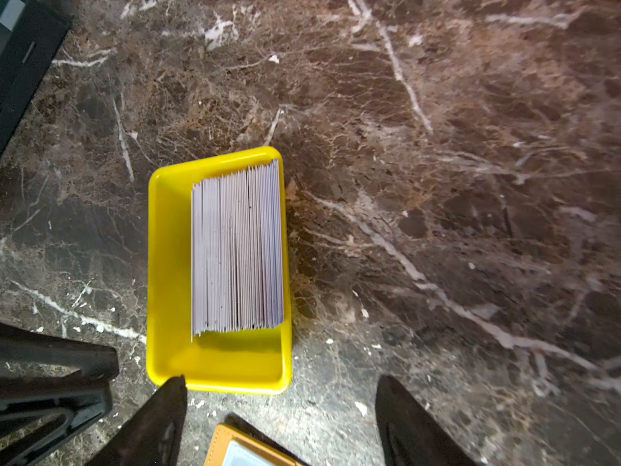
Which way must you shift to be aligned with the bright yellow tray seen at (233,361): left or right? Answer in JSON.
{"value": "left"}
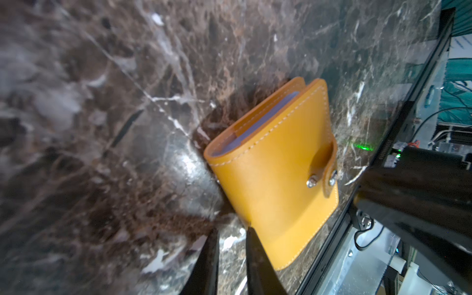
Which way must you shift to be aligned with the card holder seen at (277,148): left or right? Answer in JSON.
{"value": "right"}
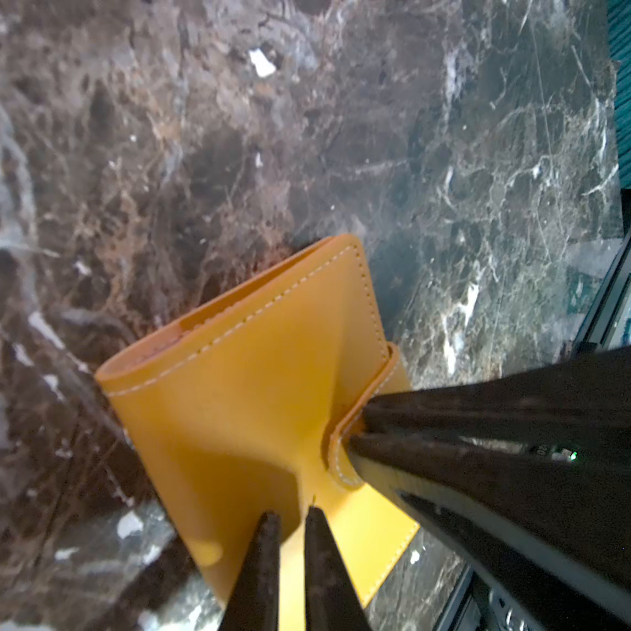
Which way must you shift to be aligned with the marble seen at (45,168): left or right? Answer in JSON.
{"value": "left"}
